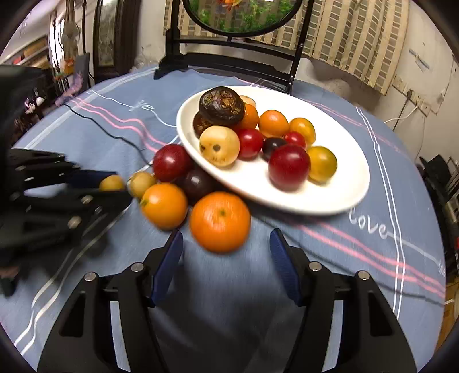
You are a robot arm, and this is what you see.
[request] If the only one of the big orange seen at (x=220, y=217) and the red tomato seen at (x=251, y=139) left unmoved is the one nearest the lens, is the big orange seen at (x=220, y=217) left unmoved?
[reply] Yes
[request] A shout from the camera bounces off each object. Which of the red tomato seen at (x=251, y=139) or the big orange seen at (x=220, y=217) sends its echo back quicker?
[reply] The big orange
